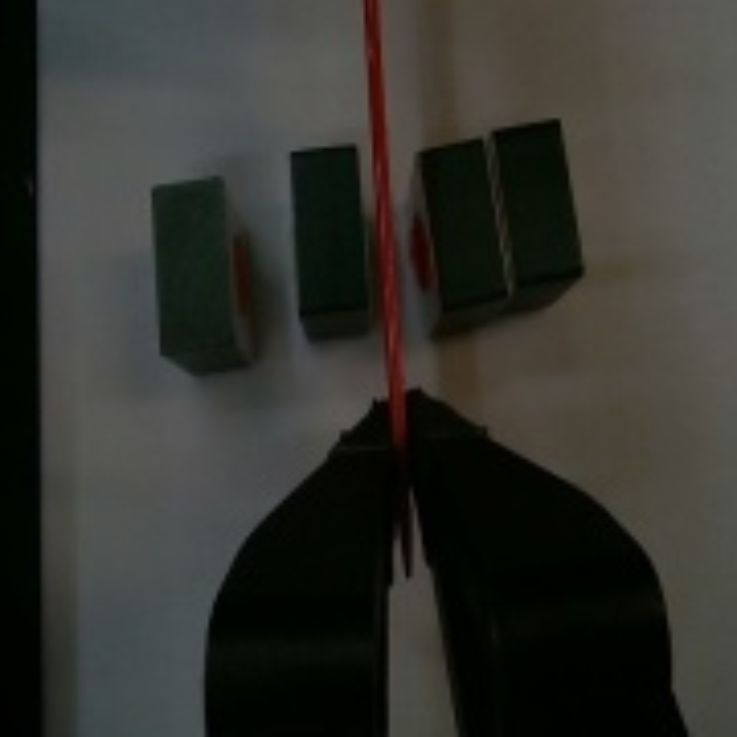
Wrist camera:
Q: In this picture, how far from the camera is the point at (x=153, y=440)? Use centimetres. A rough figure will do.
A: 19 centimetres
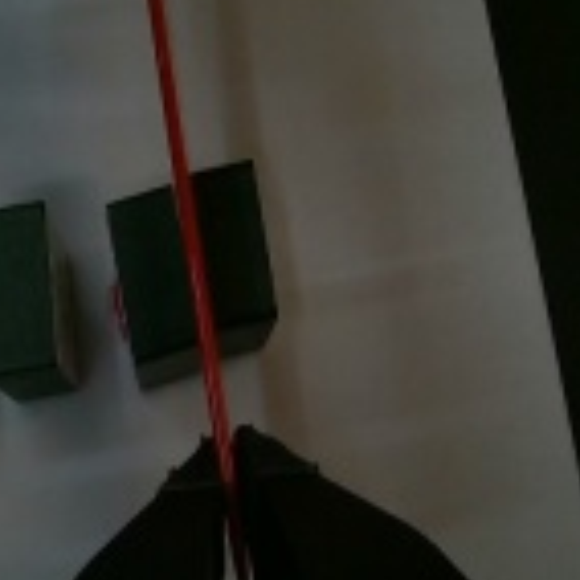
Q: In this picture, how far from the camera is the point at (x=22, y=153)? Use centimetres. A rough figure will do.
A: 20 centimetres
